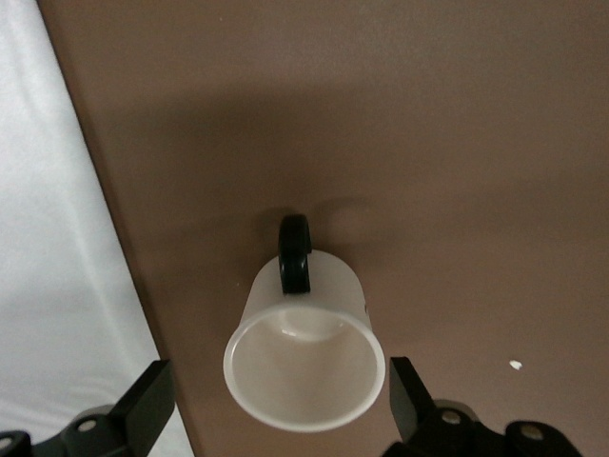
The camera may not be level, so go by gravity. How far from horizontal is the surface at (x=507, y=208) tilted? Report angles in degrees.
0°
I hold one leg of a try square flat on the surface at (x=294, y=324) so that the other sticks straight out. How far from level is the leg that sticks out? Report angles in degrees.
86°
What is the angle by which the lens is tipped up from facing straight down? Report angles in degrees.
21°
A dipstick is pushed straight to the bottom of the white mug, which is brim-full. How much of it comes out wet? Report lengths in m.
0.08 m
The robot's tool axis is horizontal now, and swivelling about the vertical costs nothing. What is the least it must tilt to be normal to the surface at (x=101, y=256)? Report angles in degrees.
90°
